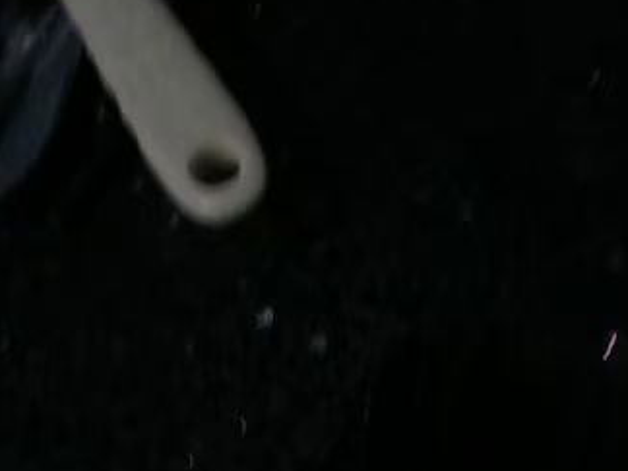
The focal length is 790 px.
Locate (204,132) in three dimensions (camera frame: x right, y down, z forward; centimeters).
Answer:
(-1.8, -1.8, 14.1)

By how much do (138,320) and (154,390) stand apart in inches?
0.60

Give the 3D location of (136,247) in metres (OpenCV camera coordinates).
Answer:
(-0.036, 0.002, 0.170)

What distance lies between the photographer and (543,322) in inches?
4.69

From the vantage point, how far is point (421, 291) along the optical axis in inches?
5.45

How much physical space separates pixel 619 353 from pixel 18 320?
0.128 m

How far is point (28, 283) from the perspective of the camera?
0.179 m

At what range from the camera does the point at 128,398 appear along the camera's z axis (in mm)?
156

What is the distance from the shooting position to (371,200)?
15.0 cm

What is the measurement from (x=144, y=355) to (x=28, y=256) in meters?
0.041

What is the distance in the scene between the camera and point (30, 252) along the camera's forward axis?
0.182 m

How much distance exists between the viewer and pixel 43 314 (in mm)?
174

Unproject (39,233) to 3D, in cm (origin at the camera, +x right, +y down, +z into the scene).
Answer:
(-5.9, 0.0, 18.2)

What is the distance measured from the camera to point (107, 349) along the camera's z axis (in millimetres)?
163

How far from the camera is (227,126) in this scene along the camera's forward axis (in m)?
0.140

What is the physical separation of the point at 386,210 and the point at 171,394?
0.174ft

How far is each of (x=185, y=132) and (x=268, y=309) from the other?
3.5 centimetres
